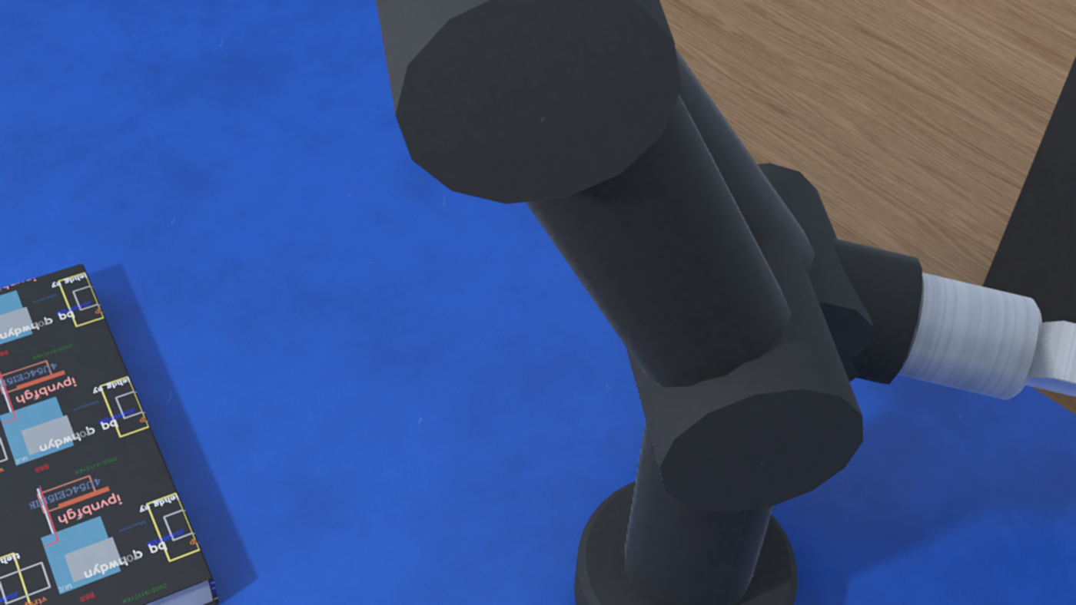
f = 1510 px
Out of the spot at (x=799, y=133) and the spot at (x=696, y=133), which is closer in? Tell me briefly.
That would be the spot at (x=696, y=133).

Is the gap between the camera and the spot at (x=944, y=279) smaller than 0.3 metres? True or false?
False

depth of the spot at (x=669, y=13)
Tell me briefly.
2.553 metres from the camera.

How far into the scene is the spot at (x=174, y=166), counting from the camera? Tell me briefly.
Estimated at 0.979 metres.

